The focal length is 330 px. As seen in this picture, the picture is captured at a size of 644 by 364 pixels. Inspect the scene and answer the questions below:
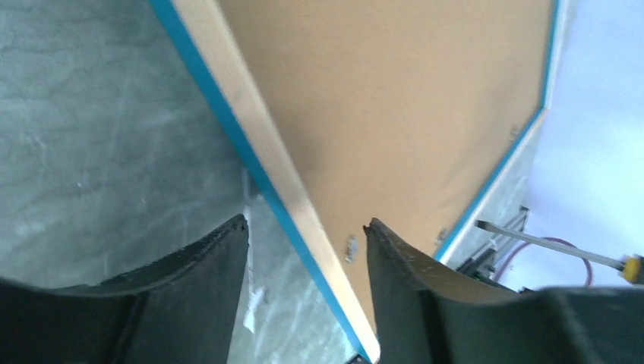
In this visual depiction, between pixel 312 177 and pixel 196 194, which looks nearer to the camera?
pixel 196 194

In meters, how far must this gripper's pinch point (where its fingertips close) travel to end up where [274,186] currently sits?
0.024

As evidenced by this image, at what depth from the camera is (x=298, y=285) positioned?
8.76 inches

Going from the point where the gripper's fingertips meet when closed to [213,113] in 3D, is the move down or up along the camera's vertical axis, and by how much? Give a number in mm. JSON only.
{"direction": "up", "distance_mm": 49}

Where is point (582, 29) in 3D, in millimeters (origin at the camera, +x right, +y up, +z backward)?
(437, 259, -541)

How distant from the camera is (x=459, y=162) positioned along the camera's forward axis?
0.327m

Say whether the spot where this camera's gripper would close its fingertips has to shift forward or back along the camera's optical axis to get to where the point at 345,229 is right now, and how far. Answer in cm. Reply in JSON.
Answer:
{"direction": "forward", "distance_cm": 7.6}

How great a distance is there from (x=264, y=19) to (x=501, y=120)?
33.6 cm

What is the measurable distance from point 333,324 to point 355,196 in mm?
118

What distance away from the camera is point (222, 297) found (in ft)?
0.356

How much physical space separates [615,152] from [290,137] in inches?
25.23

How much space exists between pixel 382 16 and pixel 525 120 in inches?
14.55

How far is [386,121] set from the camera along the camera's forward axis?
21.9cm

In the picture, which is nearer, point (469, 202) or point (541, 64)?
point (469, 202)

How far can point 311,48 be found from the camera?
160 mm

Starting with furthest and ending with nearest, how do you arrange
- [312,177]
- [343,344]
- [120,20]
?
[343,344], [312,177], [120,20]

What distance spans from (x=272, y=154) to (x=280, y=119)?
0.022m

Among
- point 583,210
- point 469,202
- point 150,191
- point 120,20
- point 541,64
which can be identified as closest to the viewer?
point 120,20

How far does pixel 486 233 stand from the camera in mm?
509

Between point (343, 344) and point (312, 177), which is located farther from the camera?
point (343, 344)

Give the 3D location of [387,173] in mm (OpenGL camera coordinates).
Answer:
(49, 8, -240)

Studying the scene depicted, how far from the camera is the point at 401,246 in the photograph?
10.7 cm

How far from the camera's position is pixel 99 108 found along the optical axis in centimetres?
11.5

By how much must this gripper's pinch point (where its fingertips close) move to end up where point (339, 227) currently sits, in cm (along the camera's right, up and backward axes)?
(1.9, -1.1, -7.0)

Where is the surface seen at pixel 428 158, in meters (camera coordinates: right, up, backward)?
(0.091, 0.021, -0.278)

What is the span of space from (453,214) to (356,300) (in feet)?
0.542

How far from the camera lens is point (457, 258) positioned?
445 mm
